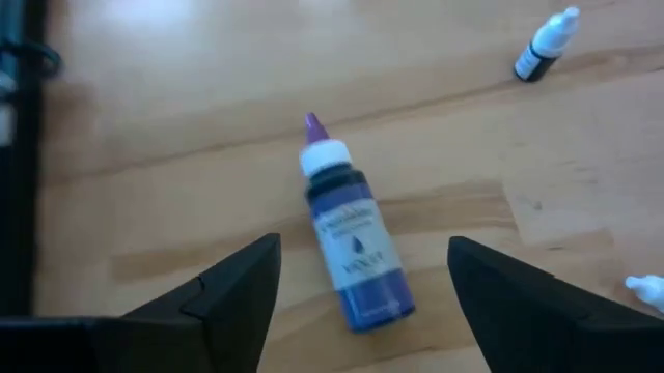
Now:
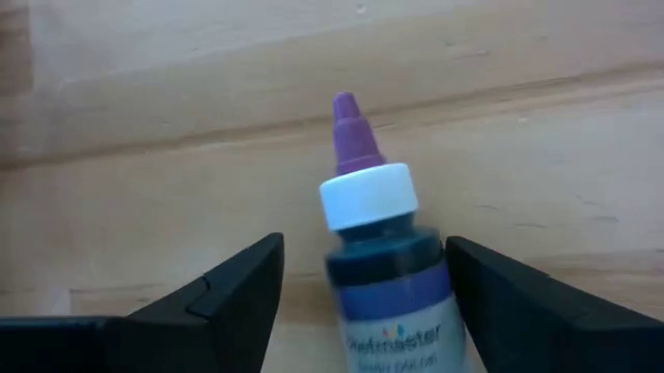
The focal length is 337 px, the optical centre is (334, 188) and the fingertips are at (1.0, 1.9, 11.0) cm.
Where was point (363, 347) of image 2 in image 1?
[331, 224]
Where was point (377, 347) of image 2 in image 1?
[339, 222]
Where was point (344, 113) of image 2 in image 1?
[311, 121]
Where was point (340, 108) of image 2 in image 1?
[308, 119]
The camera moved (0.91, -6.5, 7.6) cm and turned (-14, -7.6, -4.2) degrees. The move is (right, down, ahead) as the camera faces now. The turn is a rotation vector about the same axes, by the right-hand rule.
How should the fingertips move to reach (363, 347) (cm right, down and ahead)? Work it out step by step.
In image 1: (331, 224)
Lens distortion: small
Corrected for the turn = (331, 224) rotated by (14, 7.6, 4.2) degrees = (377, 142)
Parallax in y = 142 − 347 = -205 px
Pixels from centre = 142 − 188 = -46 px
Depth = (focal length × move down − pixels from centre × move ahead) ÷ parallax = (337 × (-6.5) − (-46) × 7.6) ÷ (-205) = (-2190.5 − (-349.6)) ÷ (-205) = -1840.9 ÷ (-205) = 9.0 cm
Right of the camera = (x − centre x) × depth ÷ focal length = (363 − 334) × 9.0 ÷ 337 = 0.8 cm
Down from the camera = (y − centre y) × depth ÷ focal length = (347 − 188) × 9.0 ÷ 337 = 4.2 cm
From the fingertips = (right, down, depth) − fingertips = (0.8, 4.2, 9.0) − (1.0, 1.9, 11.0) = (-0.2, 2.3, -2.0) cm
Between the fingers? maybe
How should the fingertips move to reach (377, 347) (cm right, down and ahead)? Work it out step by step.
In image 1: (339, 222)
Lens distortion: small
Corrected for the turn = (339, 222) rotated by (14, 7.6, 4.2) degrees = (385, 141)
Parallax in y = 141 − 347 = -206 px
Pixels from centre = 141 − 188 = -47 px
Depth = (focal length × move down − pixels from centre × move ahead) ÷ parallax = (337 × (-6.5) − (-47) × 7.6) ÷ (-206) = (-2190.5 − (-357.2)) ÷ (-206) = -1833.3 ÷ (-206) = 8.9 cm
Right of the camera = (x − centre x) × depth ÷ focal length = (377 − 334) × 8.9 ÷ 337 = 1.1 cm
Down from the camera = (y − centre y) × depth ÷ focal length = (347 − 188) × 8.9 ÷ 337 = 4.2 cm
From the fingertips = (right, down, depth) − fingertips = (1.1, 4.2, 8.9) − (1.0, 1.9, 11.0) = (0.1, 2.3, -2.1) cm
Between the fingers? maybe
